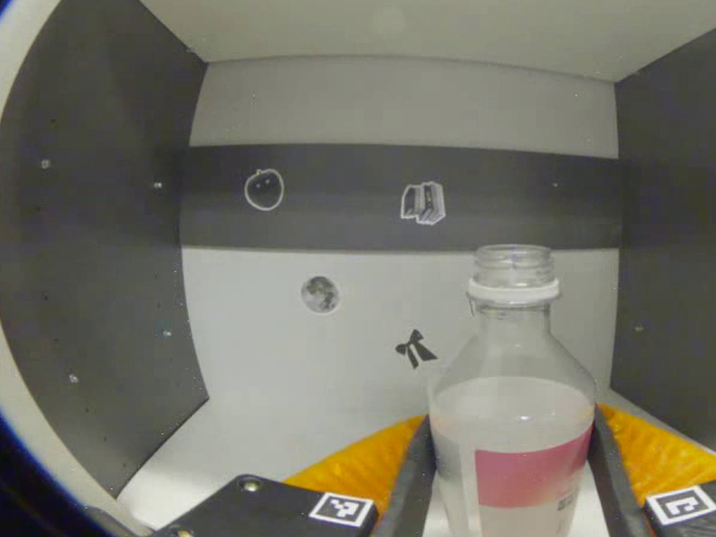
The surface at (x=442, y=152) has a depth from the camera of 0.354 m.
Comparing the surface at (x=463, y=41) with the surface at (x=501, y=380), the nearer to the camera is the surface at (x=501, y=380).
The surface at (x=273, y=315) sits 0.402 m from the camera.
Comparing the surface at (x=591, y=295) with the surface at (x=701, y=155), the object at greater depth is the surface at (x=591, y=295).
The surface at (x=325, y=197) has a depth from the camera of 0.371 m.
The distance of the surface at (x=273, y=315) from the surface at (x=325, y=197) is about 0.149 m.
